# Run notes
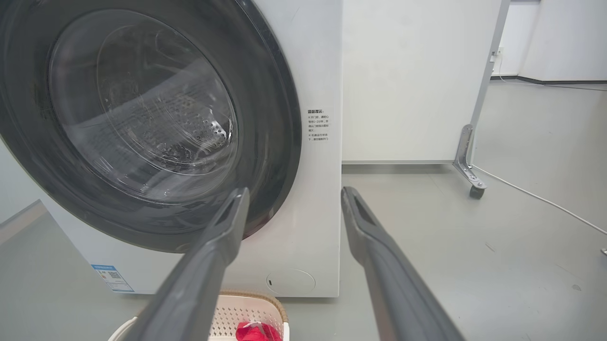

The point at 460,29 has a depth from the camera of 75.6 cm.
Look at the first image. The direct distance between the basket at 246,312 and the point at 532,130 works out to 184.2 cm.
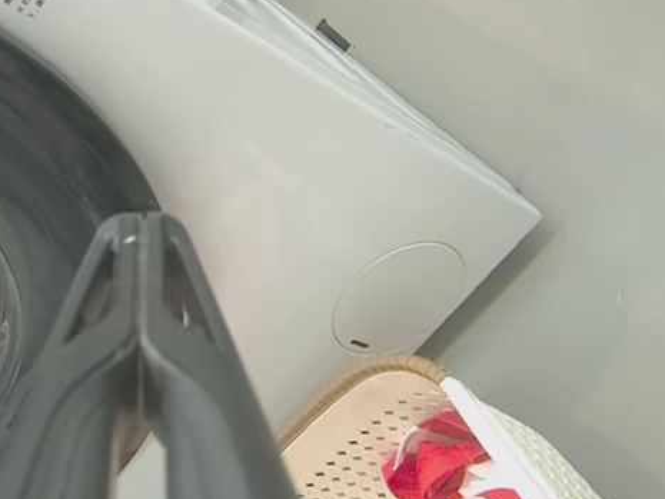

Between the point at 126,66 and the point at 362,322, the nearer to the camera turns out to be the point at 126,66.
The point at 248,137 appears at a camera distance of 43.5 cm.
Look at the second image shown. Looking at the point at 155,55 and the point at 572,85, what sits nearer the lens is the point at 155,55.
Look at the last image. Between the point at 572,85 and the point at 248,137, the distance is 32.7 cm.
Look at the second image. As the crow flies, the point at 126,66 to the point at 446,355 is 37.0 cm.
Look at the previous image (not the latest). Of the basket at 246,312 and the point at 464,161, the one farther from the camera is the point at 464,161.
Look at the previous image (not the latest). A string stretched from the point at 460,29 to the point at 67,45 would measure 100.9 cm.
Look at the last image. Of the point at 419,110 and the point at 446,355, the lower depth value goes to the point at 446,355.
